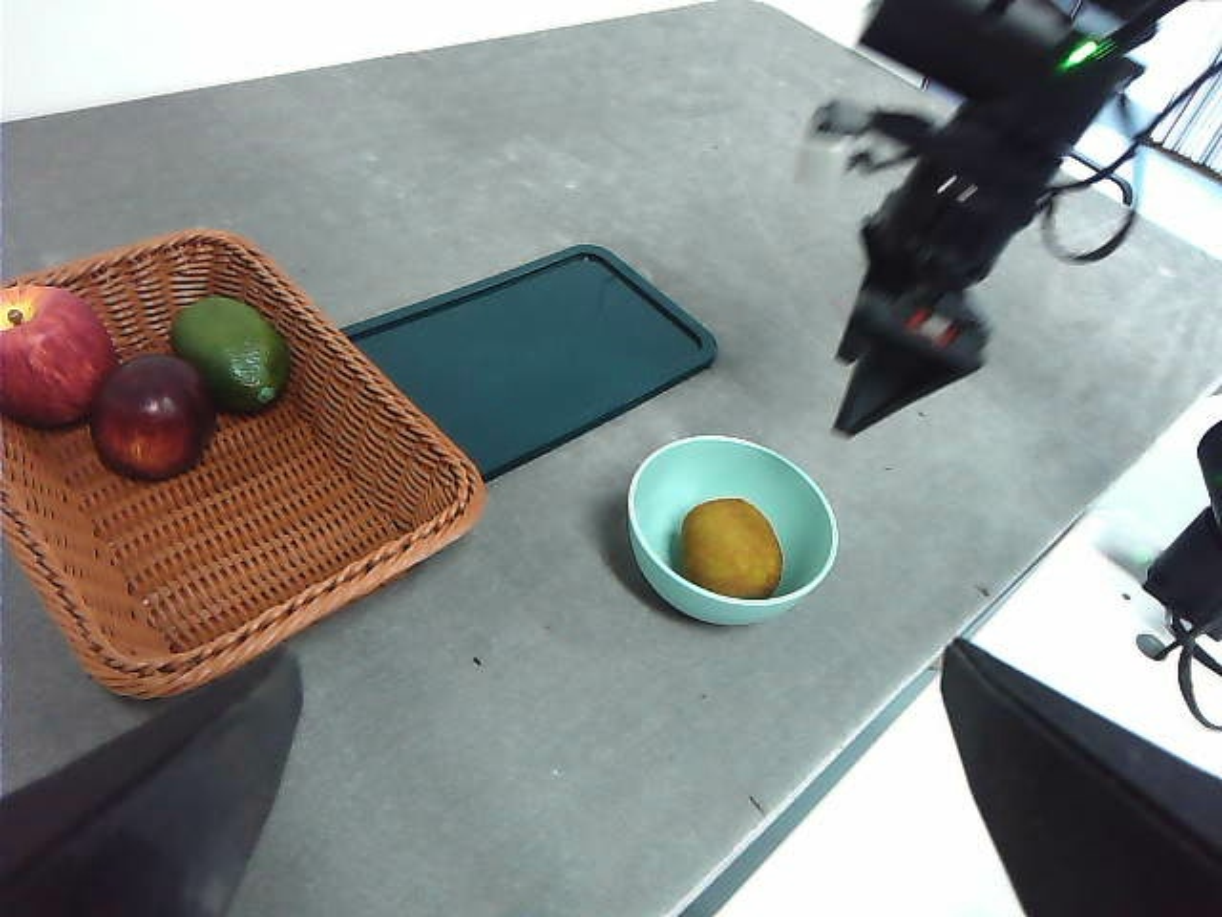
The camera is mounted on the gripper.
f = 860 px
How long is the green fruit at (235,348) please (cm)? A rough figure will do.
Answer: around 7 centimetres
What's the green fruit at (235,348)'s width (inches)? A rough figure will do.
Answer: around 2 inches
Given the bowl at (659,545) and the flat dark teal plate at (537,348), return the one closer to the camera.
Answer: the bowl
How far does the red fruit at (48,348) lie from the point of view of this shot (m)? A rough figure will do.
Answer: around 0.45 metres
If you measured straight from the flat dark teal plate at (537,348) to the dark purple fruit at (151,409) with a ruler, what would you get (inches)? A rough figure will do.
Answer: around 10 inches
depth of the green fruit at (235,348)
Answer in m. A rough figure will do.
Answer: around 0.50 metres
